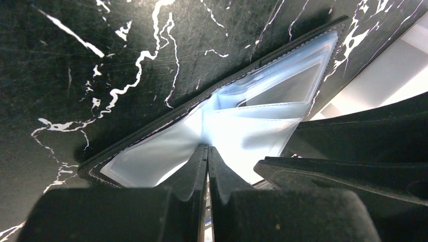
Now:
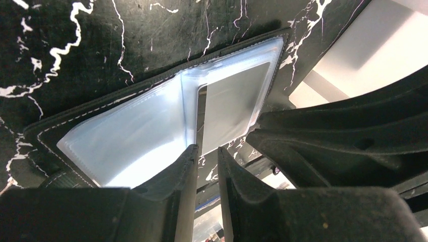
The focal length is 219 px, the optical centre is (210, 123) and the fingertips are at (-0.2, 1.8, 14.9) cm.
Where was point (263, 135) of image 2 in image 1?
[276, 166]
